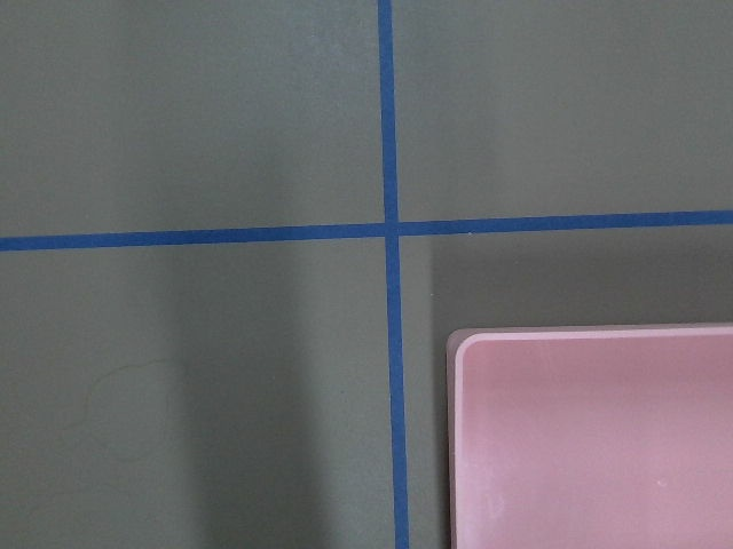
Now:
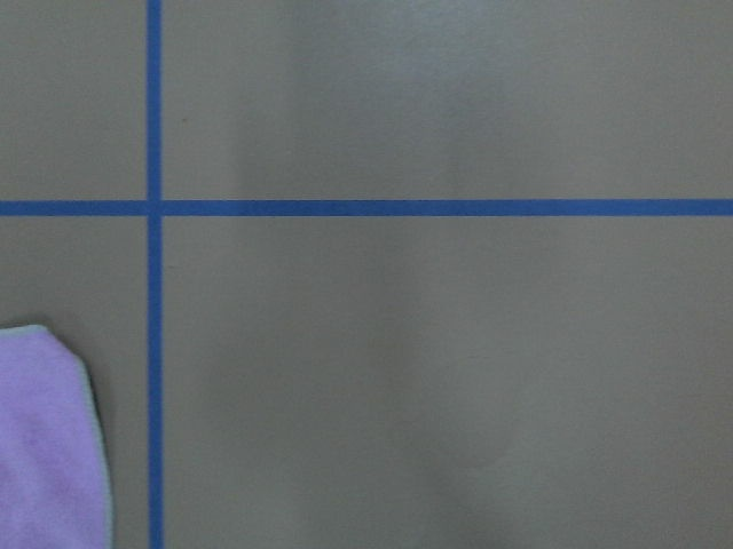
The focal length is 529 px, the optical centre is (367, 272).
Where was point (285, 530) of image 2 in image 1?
out of view
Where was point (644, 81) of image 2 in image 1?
[255, 132]
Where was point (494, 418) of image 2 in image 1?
[150, 416]
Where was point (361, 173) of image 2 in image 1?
[28, 214]
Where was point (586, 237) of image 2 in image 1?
[217, 261]
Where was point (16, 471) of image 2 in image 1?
out of view
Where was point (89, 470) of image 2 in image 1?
out of view
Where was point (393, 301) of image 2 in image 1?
[61, 322]
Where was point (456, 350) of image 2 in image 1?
[116, 361]
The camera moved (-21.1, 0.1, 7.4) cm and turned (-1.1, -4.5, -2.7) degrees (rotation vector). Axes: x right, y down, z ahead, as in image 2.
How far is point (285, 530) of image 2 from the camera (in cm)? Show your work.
Same point in image 1: out of view, so can't triangulate
Estimated depth: about 34.2 cm
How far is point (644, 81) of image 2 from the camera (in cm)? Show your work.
Same point in image 1: (255, 132)
Lens distortion: small
With the camera's turn undone = (255, 132) rotated by (1.1, 4.5, 2.7) degrees = (304, 119)
Disparity in x = 304 - 644 = -340 px
Pixels from centre = 304 - 367 = -63 px
Depth = (focal length * move right - pixels from centre * move ahead) / disparity = (529 * (-21.1) - (-63) * 7.4) / (-340) = (-11161.9 - (-466.2)) / (-340) = -10695.7 / (-340) = 31.5 cm
